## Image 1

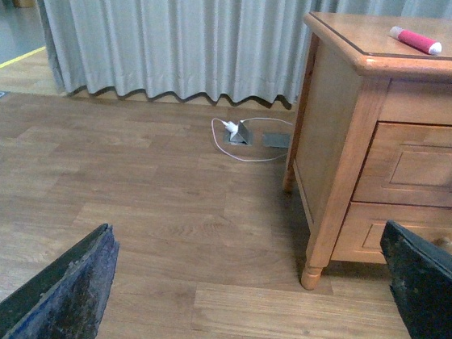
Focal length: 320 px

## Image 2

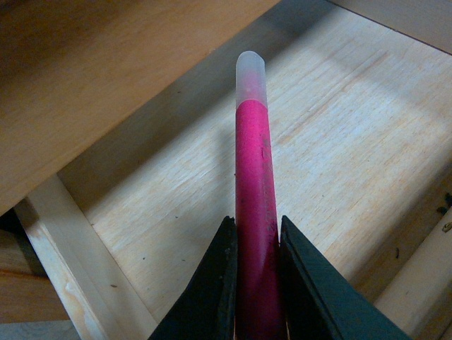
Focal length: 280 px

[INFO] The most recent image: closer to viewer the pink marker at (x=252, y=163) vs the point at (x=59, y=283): The pink marker at (x=252, y=163).
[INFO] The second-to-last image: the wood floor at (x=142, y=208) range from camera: 938mm.
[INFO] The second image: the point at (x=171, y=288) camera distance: 207mm.
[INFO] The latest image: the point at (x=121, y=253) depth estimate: 219mm.
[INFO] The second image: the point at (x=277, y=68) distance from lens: 285mm.
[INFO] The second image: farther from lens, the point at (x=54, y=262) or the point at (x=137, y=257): The point at (x=137, y=257).
